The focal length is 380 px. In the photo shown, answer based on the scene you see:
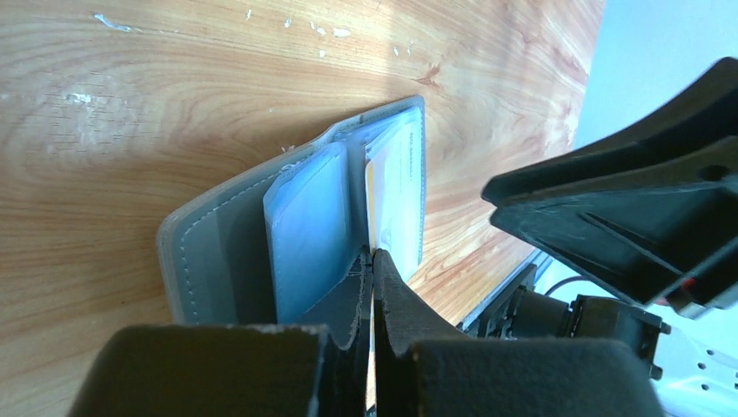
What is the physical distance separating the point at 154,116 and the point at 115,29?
0.021m

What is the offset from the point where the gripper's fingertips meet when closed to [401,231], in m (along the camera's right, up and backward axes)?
(0.013, 0.009, -0.024)

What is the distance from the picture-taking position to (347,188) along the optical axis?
0.133m

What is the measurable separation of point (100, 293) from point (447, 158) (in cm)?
19.6

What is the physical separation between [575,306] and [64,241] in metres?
0.461

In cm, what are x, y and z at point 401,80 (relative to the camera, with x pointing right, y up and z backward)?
(1.3, 6.4, -18.2)

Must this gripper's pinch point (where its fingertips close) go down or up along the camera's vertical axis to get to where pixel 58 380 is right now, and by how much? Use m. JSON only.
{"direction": "down", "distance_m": 0.025}

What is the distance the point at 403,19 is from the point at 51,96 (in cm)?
13.9

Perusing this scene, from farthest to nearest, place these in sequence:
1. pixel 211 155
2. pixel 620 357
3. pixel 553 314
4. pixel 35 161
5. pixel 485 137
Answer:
1. pixel 553 314
2. pixel 485 137
3. pixel 211 155
4. pixel 35 161
5. pixel 620 357

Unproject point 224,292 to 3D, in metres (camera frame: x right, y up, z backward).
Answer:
(-0.043, -0.023, -0.106)

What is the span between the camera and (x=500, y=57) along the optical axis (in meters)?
0.277

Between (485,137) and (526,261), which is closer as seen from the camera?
(485,137)

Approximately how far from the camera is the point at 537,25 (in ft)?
1.077

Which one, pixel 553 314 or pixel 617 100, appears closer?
pixel 553 314

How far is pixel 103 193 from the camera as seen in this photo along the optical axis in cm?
9.1

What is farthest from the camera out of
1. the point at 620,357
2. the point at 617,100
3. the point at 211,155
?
the point at 617,100

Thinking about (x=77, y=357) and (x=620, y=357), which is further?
(x=77, y=357)

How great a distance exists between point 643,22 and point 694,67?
0.100 metres

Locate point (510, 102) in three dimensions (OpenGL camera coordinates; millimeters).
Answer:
(113, 93, -316)

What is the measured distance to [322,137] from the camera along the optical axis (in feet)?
0.450

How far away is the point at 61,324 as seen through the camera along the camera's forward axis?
0.297ft

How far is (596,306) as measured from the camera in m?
0.403

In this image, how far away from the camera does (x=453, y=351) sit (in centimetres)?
3.2

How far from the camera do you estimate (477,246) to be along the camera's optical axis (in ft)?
1.091

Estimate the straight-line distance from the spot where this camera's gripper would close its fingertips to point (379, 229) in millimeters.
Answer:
11

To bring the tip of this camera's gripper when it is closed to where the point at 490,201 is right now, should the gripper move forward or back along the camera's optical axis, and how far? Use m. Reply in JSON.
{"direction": "forward", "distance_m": 0.037}

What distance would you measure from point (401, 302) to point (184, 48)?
0.286ft
